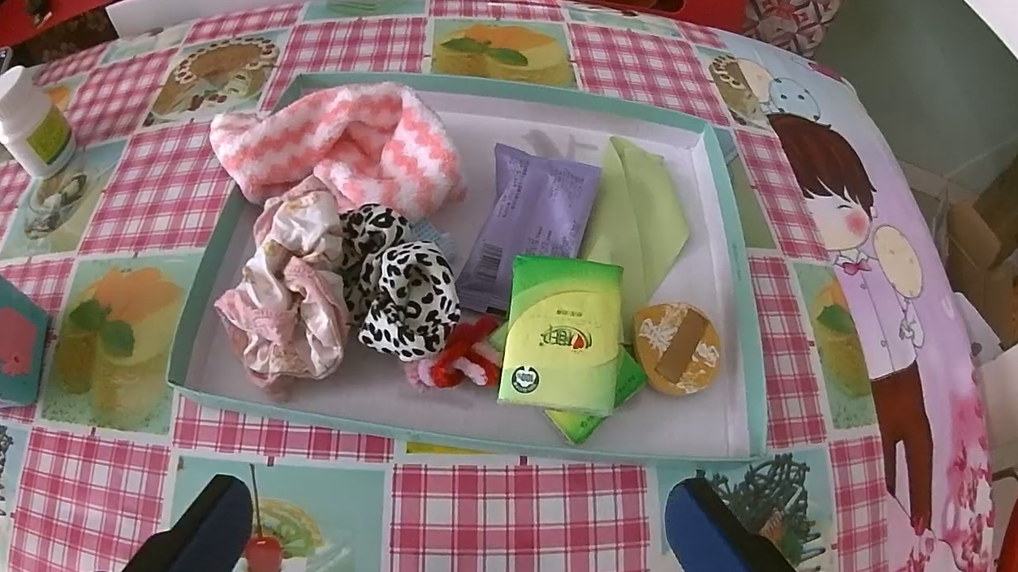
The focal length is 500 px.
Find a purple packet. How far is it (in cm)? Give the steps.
Pixel: (542, 206)
Edges: (484, 223), (577, 250)
Size in the image = sqrt((577 - 484)^2 + (250 - 223)^2) = 97 px
Physical size: about 5.2 cm
Depth = focal length * physical size / size in the image = 500 * 5.2 / 97 = 26.8 cm
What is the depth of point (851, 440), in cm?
22.5
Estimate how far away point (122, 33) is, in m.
0.44
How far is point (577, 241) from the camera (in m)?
0.26
